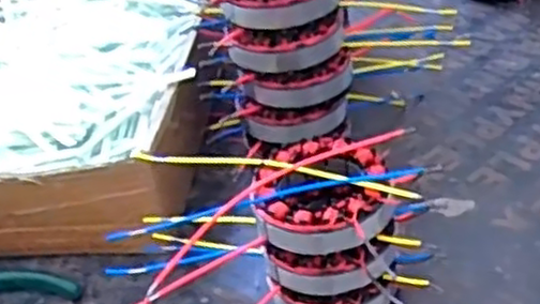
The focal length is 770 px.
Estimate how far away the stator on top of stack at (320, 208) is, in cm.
48.1
